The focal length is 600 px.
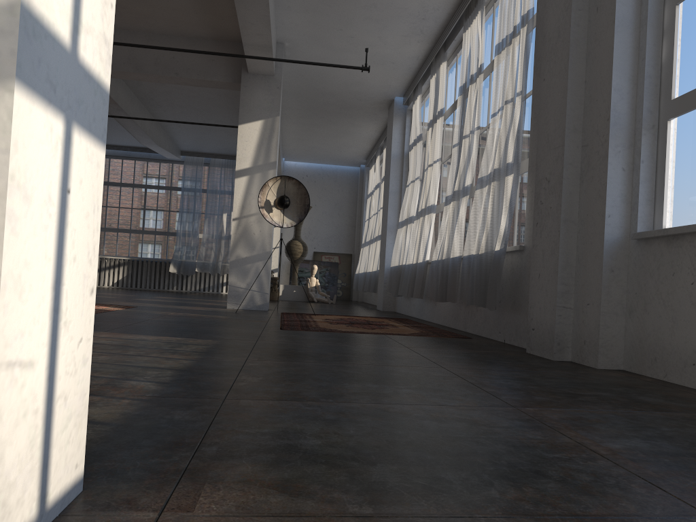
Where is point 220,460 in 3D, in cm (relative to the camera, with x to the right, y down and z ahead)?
(-37, 45, 144)

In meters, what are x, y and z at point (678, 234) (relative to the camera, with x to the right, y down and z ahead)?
(1.68, -0.22, 3.32)

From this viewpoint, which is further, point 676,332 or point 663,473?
point 676,332

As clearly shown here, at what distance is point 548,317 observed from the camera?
169 inches

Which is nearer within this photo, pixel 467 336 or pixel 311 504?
pixel 311 504

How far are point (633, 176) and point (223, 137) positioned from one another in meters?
12.8

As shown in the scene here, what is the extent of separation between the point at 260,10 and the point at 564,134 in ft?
13.7

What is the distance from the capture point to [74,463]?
114 centimetres

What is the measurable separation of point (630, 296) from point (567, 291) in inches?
18.4

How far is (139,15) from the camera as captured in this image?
8.24 m

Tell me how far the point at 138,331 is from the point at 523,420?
3356mm

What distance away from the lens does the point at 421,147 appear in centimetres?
979

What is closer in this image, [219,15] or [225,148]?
[219,15]

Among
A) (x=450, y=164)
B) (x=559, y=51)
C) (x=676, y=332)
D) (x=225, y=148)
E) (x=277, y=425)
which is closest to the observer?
(x=277, y=425)

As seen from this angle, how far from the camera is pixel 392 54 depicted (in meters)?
9.09

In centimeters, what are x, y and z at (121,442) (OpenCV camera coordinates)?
(-65, 43, 154)

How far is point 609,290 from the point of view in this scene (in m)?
3.82

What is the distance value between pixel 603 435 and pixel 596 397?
30.5 inches

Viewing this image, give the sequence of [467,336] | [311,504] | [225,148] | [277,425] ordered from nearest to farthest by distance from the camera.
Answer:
1. [311,504]
2. [277,425]
3. [467,336]
4. [225,148]

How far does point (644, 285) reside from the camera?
3.65 metres

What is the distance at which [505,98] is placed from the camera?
5638 mm

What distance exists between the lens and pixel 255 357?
3.42m

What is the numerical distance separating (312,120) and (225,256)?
18.0ft
